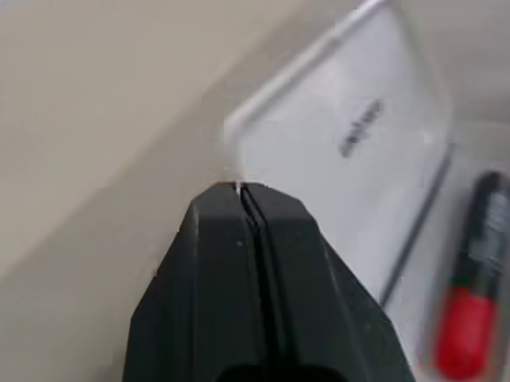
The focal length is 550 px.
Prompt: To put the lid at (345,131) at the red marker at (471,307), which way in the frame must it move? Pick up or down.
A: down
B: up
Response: A

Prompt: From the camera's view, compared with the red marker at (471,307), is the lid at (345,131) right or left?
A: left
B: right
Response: A

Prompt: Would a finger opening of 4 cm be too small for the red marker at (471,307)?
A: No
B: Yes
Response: A

